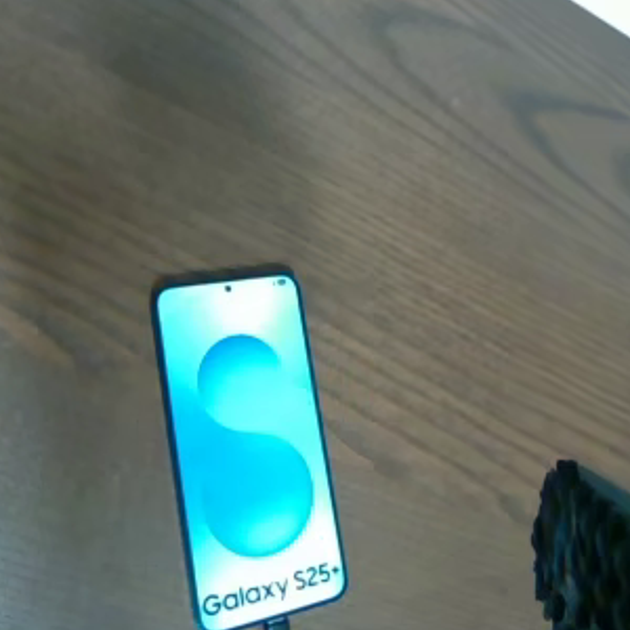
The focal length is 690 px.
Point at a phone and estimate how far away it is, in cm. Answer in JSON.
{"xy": [265, 557], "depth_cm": 31.0}
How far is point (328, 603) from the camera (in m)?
0.326
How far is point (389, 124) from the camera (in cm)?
39.7
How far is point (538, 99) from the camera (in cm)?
44.6
